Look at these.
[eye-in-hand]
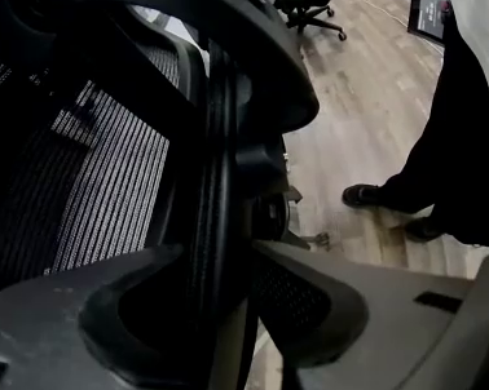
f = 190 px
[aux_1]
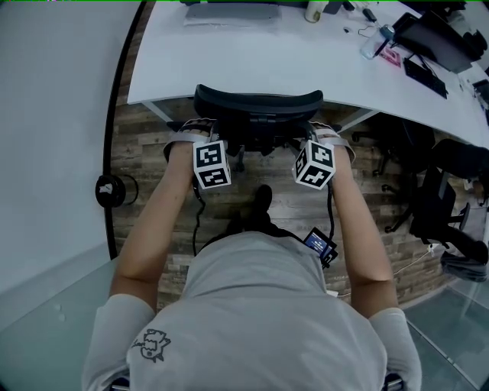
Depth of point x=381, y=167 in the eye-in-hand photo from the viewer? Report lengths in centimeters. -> 93.5 centimetres.
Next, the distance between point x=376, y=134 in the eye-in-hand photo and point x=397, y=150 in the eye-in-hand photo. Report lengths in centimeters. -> 14.1 centimetres.
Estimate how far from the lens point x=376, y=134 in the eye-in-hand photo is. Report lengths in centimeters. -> 96.5 centimetres.
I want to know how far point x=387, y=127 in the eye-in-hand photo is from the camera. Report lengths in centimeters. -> 94.1 centimetres.
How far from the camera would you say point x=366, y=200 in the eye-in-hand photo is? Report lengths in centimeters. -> 90.0 centimetres.
